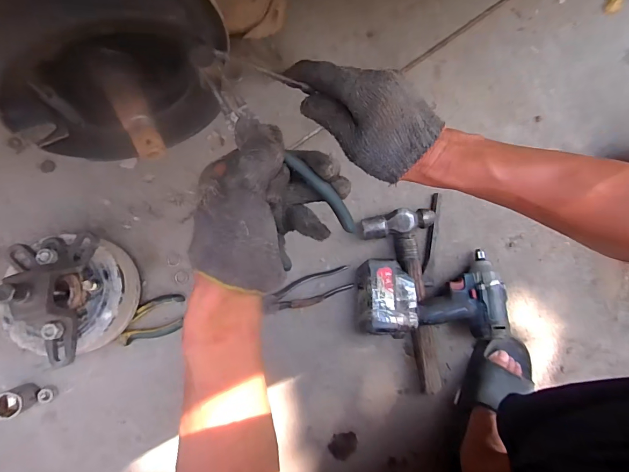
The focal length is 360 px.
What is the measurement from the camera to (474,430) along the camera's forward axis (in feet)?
1.862

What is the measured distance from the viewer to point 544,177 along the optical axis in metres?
0.281

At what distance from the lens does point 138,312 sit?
1.898 feet

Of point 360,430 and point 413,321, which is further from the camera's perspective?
point 360,430

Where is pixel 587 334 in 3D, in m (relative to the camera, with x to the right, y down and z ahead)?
(0.515, 0.185, 0.640)

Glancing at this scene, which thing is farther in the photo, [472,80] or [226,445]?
[472,80]

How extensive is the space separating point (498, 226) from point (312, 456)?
1.671ft

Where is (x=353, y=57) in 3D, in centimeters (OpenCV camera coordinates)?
(7.2, -31.8, 64.0)

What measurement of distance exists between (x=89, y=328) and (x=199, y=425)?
30.6 cm

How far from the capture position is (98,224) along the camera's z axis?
1.959 feet

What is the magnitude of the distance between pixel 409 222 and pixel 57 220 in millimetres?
558

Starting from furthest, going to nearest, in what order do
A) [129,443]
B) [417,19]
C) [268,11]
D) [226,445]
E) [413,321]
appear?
[417,19] > [129,443] > [413,321] > [268,11] > [226,445]

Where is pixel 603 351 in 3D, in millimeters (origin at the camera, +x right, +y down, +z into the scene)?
(546, 218, 639)

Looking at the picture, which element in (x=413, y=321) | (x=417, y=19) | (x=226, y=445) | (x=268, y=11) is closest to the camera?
(x=226, y=445)

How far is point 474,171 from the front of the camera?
0.306m

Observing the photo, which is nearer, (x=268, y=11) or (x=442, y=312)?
(x=268, y=11)

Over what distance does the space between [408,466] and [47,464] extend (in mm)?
570

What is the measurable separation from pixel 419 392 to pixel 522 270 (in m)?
0.294

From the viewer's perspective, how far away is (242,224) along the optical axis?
0.866 ft

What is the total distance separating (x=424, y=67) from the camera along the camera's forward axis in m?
0.629

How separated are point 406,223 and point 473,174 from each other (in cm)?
28.3

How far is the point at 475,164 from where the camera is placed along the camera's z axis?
307mm

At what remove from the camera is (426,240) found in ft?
2.052
